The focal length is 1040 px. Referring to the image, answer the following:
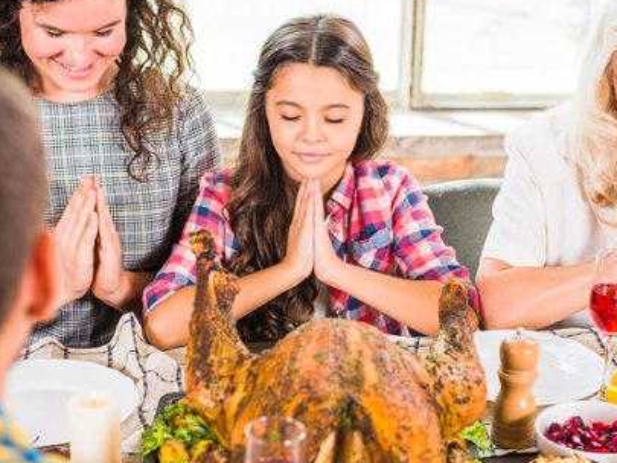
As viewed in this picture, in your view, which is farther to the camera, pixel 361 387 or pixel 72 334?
pixel 72 334

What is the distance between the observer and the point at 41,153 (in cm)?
77

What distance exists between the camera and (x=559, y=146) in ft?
8.33

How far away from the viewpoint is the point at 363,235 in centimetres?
241

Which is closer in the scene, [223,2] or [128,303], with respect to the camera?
[128,303]

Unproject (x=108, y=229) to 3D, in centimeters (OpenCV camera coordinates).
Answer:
(-43, 0, 226)

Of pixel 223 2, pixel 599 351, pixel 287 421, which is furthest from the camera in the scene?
pixel 223 2

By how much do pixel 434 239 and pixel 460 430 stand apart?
2.90 ft

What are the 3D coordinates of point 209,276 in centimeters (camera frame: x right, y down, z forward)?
(-15, 7, 160)

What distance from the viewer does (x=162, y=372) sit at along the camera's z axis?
1.97 metres

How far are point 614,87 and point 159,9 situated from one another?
3.58 feet

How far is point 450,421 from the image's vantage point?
1470 mm

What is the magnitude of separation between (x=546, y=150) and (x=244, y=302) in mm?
880

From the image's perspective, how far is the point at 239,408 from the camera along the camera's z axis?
1431 mm

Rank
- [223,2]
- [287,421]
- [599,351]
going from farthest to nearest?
[223,2]
[599,351]
[287,421]

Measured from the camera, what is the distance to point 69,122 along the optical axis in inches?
96.2

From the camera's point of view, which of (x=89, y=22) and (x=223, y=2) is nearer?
(x=89, y=22)

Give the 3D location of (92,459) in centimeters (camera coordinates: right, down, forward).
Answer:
(-31, 33, 152)

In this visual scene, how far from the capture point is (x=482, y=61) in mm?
4194

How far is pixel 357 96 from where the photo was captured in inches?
88.5

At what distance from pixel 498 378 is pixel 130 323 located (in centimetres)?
76

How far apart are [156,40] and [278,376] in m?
1.30
